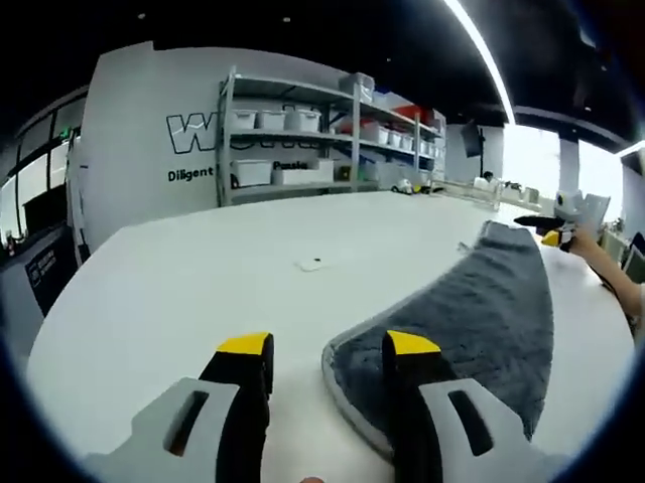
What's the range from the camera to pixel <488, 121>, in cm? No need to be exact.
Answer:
387 centimetres
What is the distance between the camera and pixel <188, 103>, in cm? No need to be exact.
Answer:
162 centimetres
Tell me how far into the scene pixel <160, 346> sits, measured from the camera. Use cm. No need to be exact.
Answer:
13 centimetres
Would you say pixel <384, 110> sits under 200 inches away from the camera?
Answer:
Yes
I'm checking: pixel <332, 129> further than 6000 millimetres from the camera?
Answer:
No
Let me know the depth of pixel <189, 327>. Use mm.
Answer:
165 millimetres
